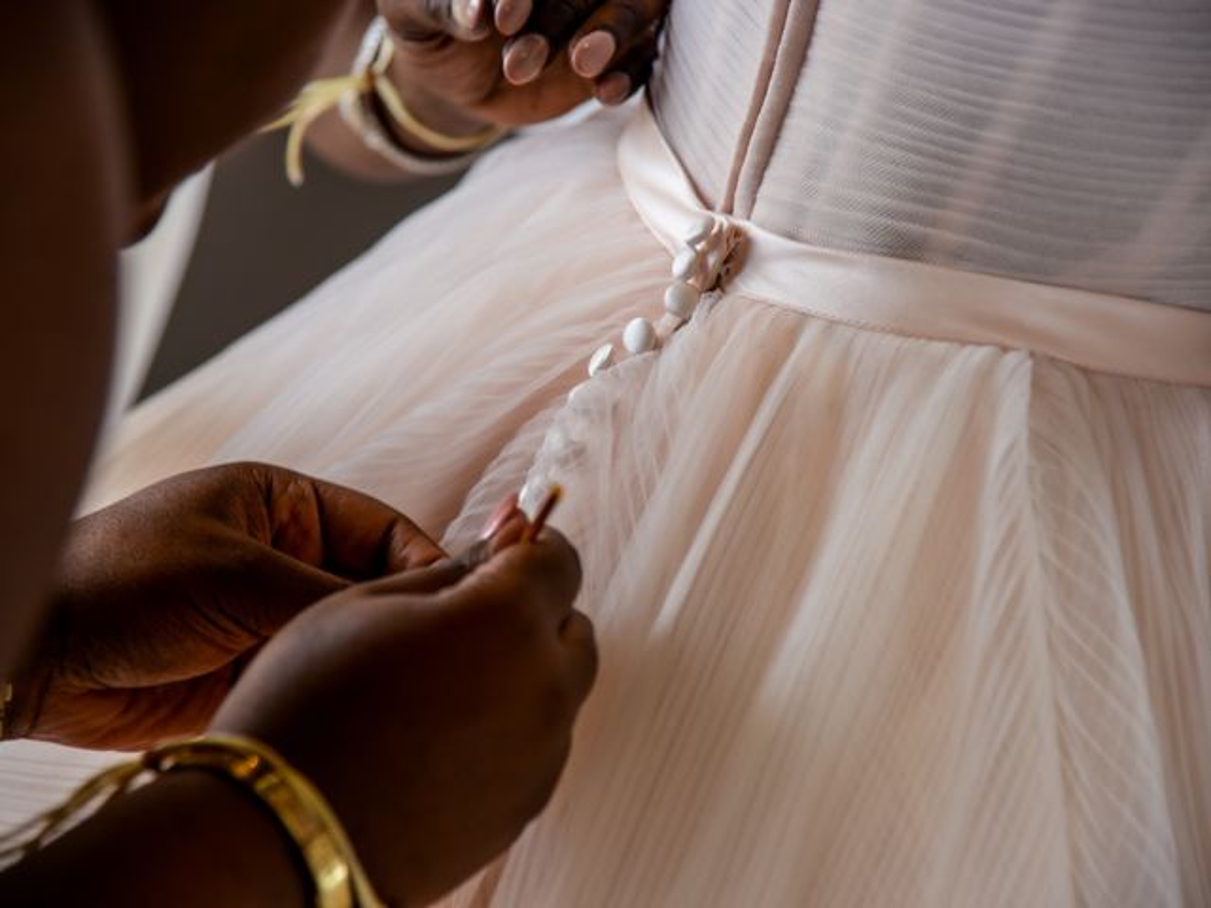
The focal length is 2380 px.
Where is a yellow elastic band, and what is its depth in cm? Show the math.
Position in the image: (388, 99)
Edges: (269, 123), (504, 131)
Apparent size = √((504 − 269)² + (131 − 123)²) = 235 px
Physical size ≈ 8.0 cm
Distance from the camera = focal length × physical size ÷ apparent size = 2380 × 8.0 ÷ 235 = 81.0 cm
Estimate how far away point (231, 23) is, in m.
0.497
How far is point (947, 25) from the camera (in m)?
0.580
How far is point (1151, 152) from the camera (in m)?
0.578
